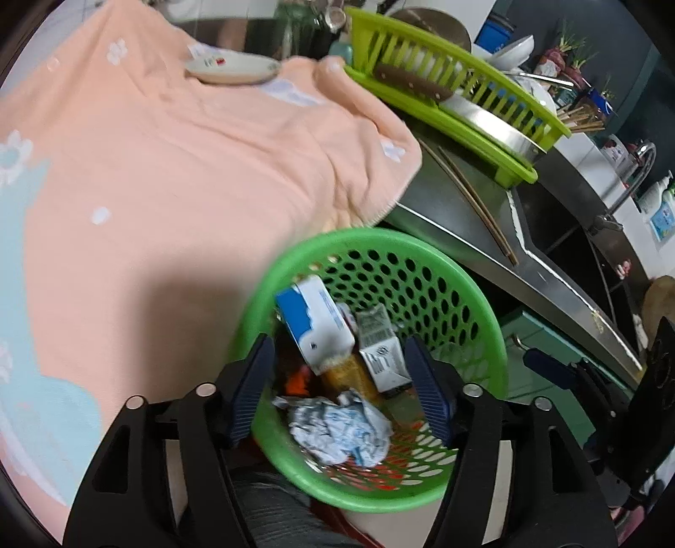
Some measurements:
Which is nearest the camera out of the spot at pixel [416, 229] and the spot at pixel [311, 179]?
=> The spot at pixel [311, 179], it seems.
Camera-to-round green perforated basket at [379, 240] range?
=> Around 10.7 inches.
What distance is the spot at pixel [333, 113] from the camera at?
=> 12.1 inches.
